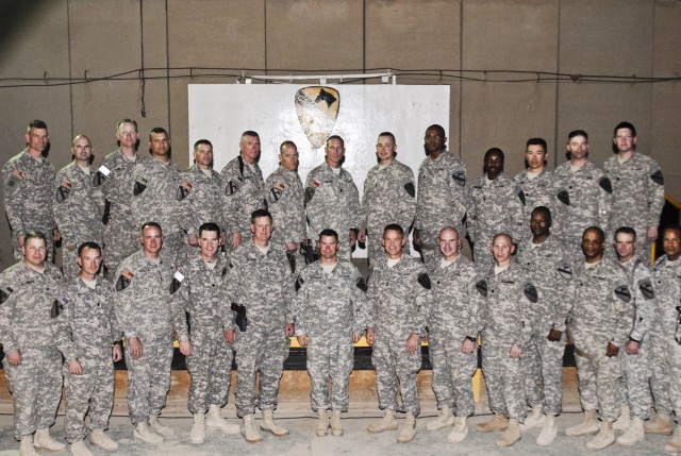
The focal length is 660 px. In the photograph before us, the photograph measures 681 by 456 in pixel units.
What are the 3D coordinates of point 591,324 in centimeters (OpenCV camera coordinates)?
(195, 75, 514)

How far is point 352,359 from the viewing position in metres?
5.28

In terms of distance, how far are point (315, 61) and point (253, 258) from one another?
3.74m

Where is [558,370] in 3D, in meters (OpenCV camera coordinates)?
(1.74, 1.14, 5.30)

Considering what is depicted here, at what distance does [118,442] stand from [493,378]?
9.86ft

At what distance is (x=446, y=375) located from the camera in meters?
5.30

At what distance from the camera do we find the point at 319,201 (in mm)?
6555

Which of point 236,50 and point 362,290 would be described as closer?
point 362,290

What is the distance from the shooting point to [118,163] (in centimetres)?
631

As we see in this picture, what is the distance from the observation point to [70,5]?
819 cm

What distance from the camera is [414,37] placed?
8148 millimetres

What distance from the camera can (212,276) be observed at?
17.3 feet

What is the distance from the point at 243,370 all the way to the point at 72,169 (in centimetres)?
268

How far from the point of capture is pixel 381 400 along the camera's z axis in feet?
17.5

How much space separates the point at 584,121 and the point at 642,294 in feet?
12.4

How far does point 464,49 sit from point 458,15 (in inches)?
16.5

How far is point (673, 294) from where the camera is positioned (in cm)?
513

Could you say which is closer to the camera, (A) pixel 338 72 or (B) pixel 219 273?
(B) pixel 219 273

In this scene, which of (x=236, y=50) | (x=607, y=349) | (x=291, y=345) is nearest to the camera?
(x=607, y=349)

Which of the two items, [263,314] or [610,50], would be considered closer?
[263,314]

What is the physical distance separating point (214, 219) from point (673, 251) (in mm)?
3962

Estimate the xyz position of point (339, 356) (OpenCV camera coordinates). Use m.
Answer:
(0.00, 1.01, 5.19)

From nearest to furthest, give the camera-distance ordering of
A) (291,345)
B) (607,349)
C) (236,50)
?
1. (607,349)
2. (291,345)
3. (236,50)
